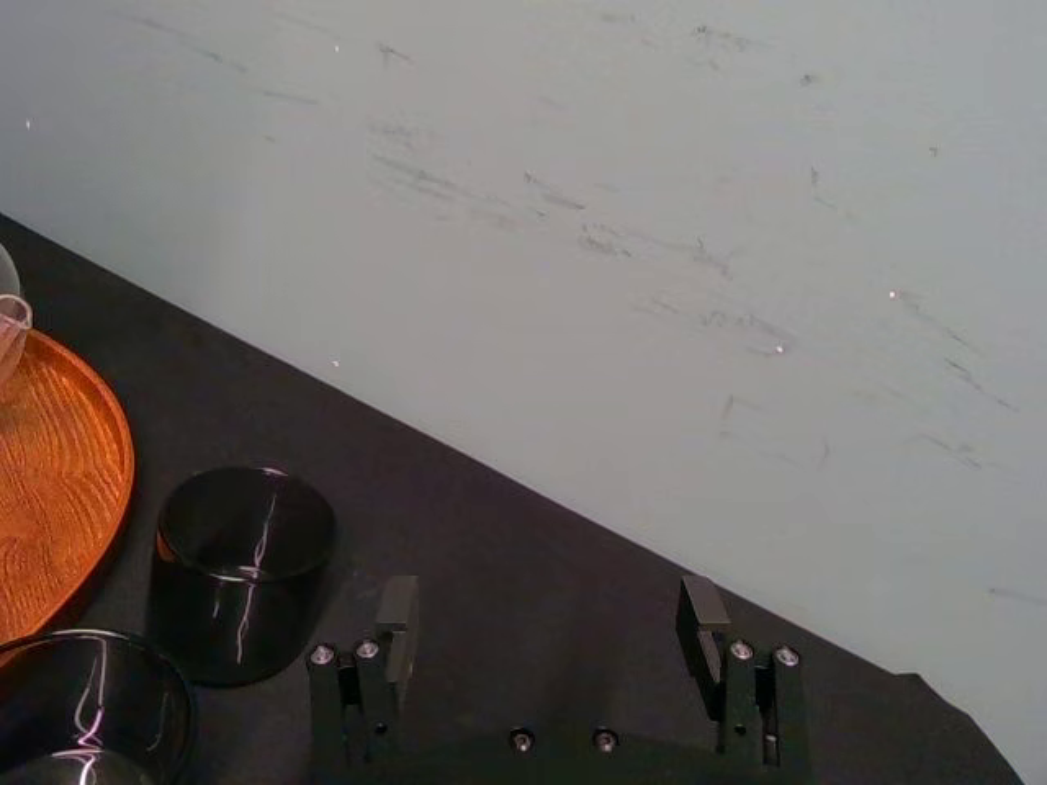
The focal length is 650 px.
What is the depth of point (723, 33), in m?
0.324
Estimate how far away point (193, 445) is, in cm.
35.4
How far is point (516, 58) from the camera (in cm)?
35.8
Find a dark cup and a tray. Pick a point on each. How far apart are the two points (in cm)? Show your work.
Dark cup: at (246, 538), depth: about 27.6 cm
Tray: at (67, 450), depth: about 31.2 cm
Difference across the image: about 11.0 cm
Depth difference = 31.2 - 27.6 = 3.6 cm
Straight-line distance = sqrt(difference across the image^2 + depth difference^2) = sqrt(11.0^2 + 3.6^2) = 11.6 cm
